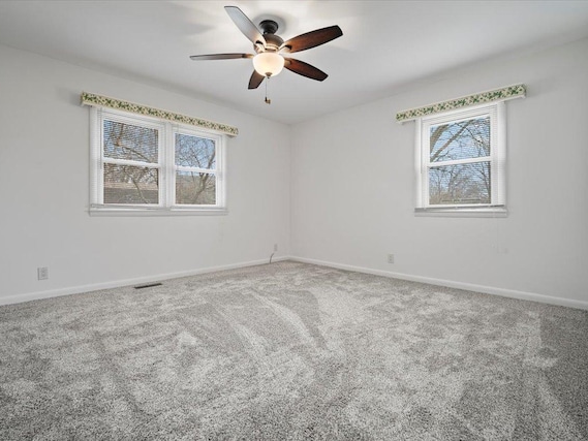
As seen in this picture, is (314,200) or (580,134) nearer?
(580,134)

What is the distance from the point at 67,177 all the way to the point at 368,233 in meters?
3.87

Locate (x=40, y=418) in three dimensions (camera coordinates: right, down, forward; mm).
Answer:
(-1093, 855, 1217)

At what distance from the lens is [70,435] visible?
1.13m

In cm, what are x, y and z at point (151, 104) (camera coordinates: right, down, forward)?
(-186, -151, 374)

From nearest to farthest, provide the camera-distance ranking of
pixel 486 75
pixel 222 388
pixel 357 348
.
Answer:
pixel 222 388
pixel 357 348
pixel 486 75

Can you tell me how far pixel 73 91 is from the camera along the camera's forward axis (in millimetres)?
3145

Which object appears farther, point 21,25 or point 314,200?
point 314,200

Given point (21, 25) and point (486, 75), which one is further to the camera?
point (486, 75)

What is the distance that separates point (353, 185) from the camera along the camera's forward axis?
15.0 feet

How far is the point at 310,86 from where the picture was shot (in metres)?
3.78

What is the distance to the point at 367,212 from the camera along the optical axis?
442 centimetres

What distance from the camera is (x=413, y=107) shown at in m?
3.90

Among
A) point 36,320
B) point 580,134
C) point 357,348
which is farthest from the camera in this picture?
point 580,134

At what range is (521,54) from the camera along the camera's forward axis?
3.09 m

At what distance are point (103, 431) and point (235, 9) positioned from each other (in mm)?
2420

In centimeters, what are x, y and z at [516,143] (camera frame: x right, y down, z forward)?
(232, -81, 317)

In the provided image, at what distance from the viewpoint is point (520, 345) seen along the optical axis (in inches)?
79.9

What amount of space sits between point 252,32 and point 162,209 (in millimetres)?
2558

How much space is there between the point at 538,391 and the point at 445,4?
8.75 ft

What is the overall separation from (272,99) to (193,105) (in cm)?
114

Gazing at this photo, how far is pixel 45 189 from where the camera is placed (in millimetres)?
2975

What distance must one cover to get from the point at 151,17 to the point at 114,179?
1.90 meters
